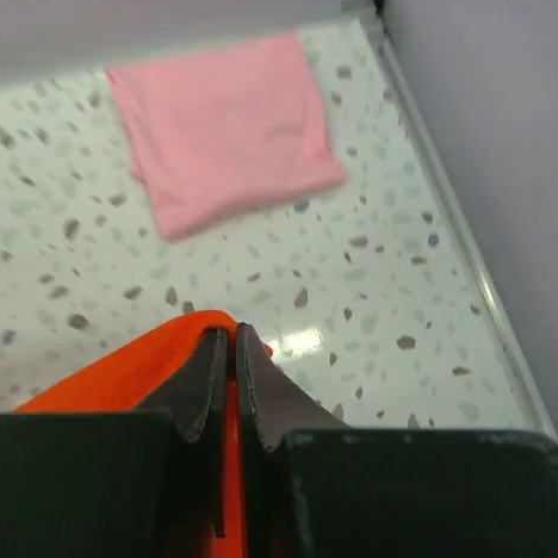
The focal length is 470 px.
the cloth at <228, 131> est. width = 21 cm
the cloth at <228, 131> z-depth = 50 cm
